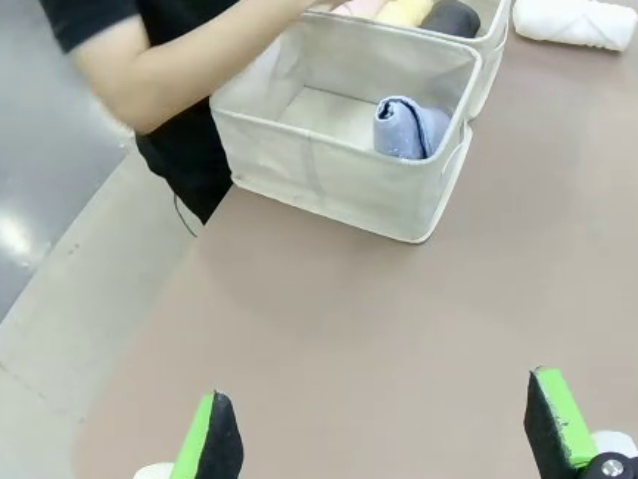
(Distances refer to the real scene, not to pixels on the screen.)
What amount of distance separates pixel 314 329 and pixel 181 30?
409 mm

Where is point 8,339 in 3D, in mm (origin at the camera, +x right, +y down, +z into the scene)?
(-1065, 341, 1596)

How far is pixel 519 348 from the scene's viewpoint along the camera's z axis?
549 mm

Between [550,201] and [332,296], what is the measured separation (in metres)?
0.312

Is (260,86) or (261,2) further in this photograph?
(260,86)

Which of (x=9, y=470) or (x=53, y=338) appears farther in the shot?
(x=53, y=338)

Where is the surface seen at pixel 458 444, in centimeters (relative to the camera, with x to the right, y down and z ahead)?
(14.1, 20.7, 50.0)

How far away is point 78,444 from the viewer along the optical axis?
1.737 feet

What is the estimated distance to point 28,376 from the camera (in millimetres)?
1518

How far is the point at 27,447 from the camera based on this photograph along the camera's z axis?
1.388m

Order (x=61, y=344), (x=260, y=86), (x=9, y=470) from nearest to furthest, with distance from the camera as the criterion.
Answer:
(x=260, y=86) < (x=9, y=470) < (x=61, y=344)

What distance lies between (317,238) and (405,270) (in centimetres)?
11.5

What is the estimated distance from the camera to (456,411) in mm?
520

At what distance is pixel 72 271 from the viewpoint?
1.722 m

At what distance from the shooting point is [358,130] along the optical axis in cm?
74.0

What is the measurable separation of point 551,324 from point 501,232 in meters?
0.133

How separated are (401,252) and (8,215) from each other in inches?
73.57

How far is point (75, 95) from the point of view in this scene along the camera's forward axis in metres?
2.273

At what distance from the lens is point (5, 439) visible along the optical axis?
1404 mm

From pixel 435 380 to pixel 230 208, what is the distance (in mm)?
337

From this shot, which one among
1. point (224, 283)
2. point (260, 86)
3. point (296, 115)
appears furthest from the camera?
point (296, 115)

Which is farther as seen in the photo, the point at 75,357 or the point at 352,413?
the point at 75,357

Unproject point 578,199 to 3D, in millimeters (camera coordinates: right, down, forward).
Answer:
(342, -53, 648)
